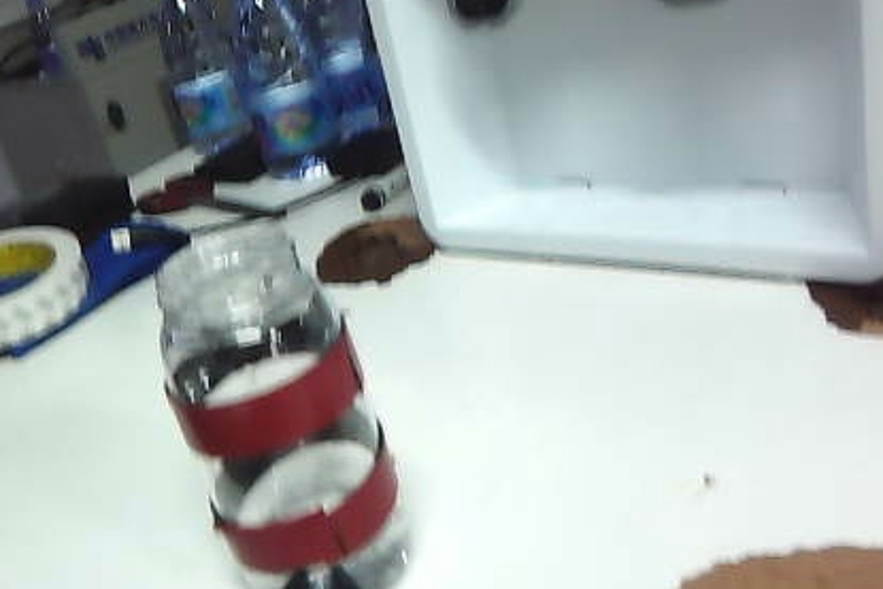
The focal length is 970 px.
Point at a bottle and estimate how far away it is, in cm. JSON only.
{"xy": [281, 86], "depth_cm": 75.6}
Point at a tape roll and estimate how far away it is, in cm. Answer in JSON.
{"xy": [13, 283], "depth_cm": 66.7}
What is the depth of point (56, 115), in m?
2.17
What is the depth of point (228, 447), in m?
0.31
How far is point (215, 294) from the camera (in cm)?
30.9
